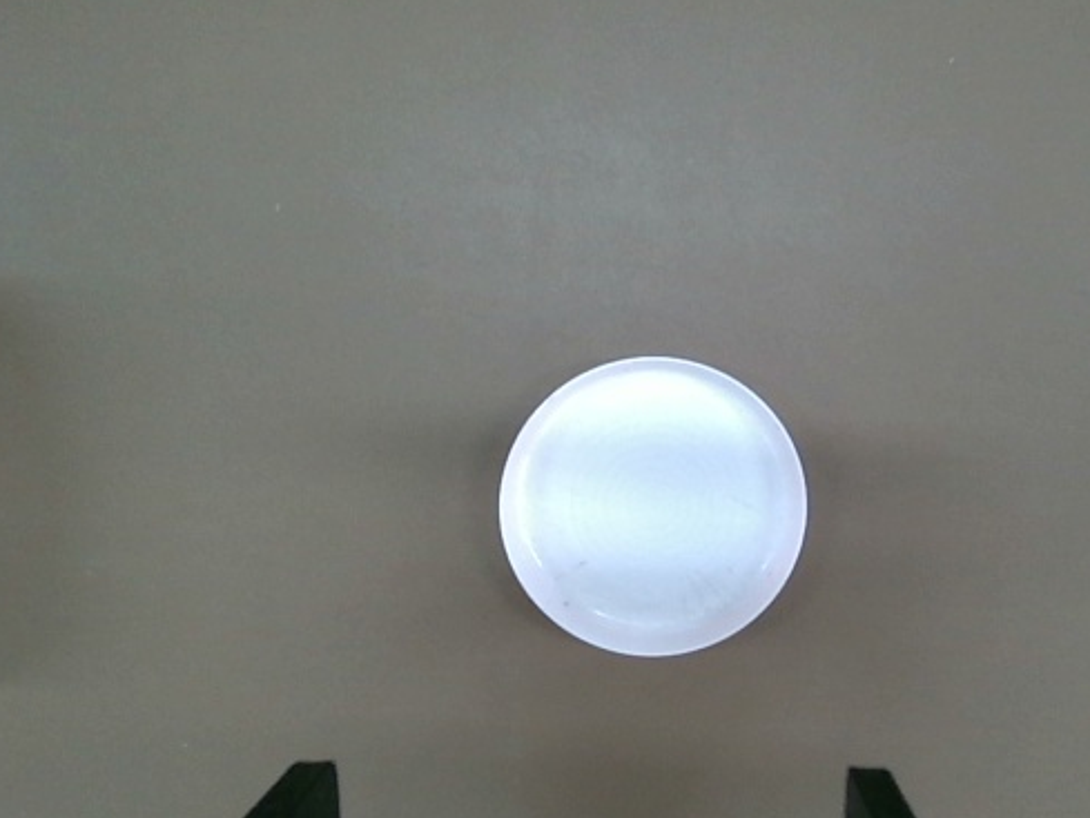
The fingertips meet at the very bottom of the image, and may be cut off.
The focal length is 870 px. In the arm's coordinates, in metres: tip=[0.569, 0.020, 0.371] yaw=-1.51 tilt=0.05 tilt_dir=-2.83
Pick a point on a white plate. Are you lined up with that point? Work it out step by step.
White plate: pixel (654, 504)
Where the gripper would land: (625, 473)
Gap right in the image ≈ 0.018 m
Gap up in the image ≈ -0.020 m
Image right, in the arm's axes = (cos(yaw), sin(yaw)) = (cos(-1.51), sin(-1.51)) = (0.061, -0.998)
Image up, in the arm's axes = (-sin(yaw), cos(yaw)) = (0.998, 0.061)
Move = gap right × image right + gap up × image up = 0.018 × (0.061, -0.998) + (-0.020) × (0.998, 0.061) = (-0.019, -0.019) m
Target = tip + move = (0.569, 0.020) + (-0.019, -0.019) = (0.550, 0.001) m
Distance to move = √((-0.019)² + (-0.019)²) = 0.027 m
Lined up (within 0.02 m)? 0.027 ≥ 0.02, so no
